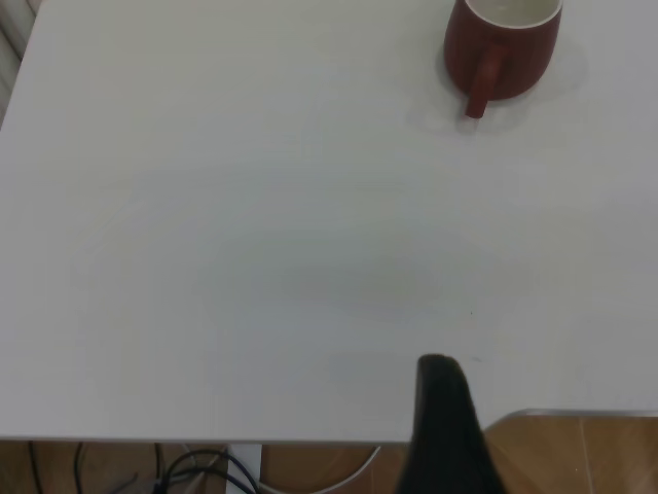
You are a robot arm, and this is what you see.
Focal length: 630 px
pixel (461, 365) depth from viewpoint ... 47.2 cm
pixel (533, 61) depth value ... 52.4 cm
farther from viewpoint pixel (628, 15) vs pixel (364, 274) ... pixel (628, 15)
